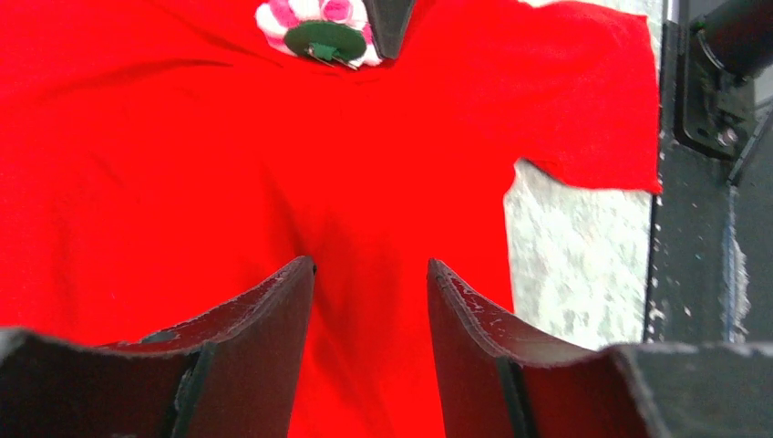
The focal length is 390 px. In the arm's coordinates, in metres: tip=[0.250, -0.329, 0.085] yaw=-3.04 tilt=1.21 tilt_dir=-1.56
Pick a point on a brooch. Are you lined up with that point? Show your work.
Brooch: pixel (324, 27)
Going straight down, the gripper lands at: (346, 291)
Offset right in the image ≈ -0.023 m
Offset up in the image ≈ 0.120 m
Image right, in the arm's axes = (cos(yaw), sin(yaw)) = (cos(-3.04), sin(-3.04)) = (-0.995, -0.101)
Image up, in the arm's axes = (-sin(yaw), cos(yaw)) = (0.101, -0.995)
Move = offset right × image right + offset up × image up = -0.023 × (-0.995, -0.101) + 0.120 × (0.101, -0.995) = (0.035, -0.117) m
Goal = tip + move = (0.250, -0.329) + (0.035, -0.117) = (0.285, -0.446) m
Length of the move = √(0.035² + (-0.117)²) = 0.122 m
Lined up (within 0.02 m)? 0.122 ≥ 0.02, so no
